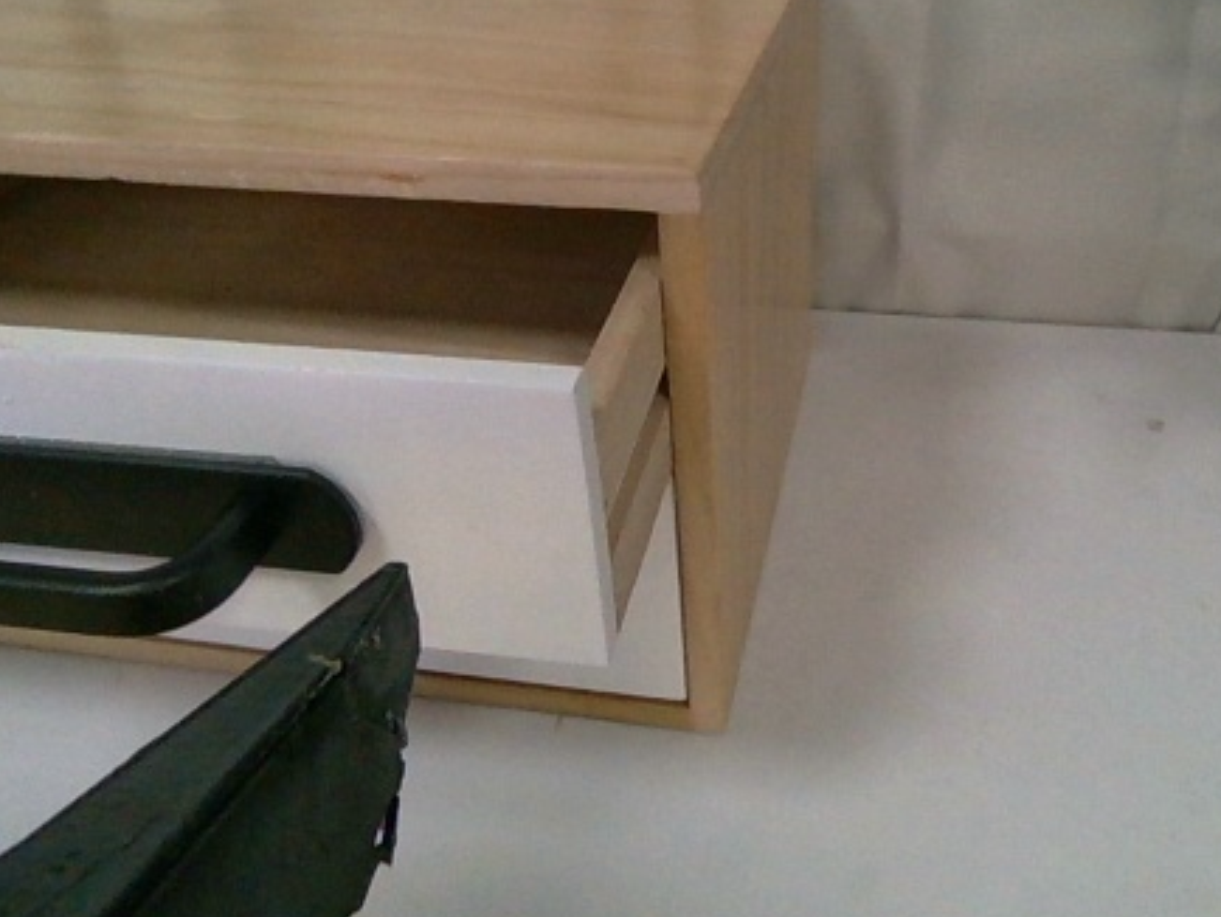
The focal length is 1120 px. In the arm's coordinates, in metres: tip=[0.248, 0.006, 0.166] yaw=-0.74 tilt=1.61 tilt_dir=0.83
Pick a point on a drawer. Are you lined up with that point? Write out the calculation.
Drawer: at (457, 468)
Going straight down, the gripper lands: below the picture
Error right in the picture: about -0.074 m
Error up in the picture: about 0.117 m
Picture right, in the arm's axes = (cos(yaw), sin(yaw)) = (cos(-0.74), sin(-0.74)) = (0.738, -0.674)
Picture up, in the arm's axes = (-sin(yaw), cos(yaw)) = (0.674, 0.738)
Move = error right * picture right + error up * picture up = -0.074 * (0.738, -0.674) + 0.117 * (0.674, 0.738) = (0.024, 0.136) m
Goal = tip + move = (0.248, 0.006) + (0.024, 0.136) = (0.272, 0.142) m
Length of the move = sqrt(0.024^2 + 0.136^2) = 0.138 m
Lined up (within 0.02 m)? 0.138 >= 0.02, so no
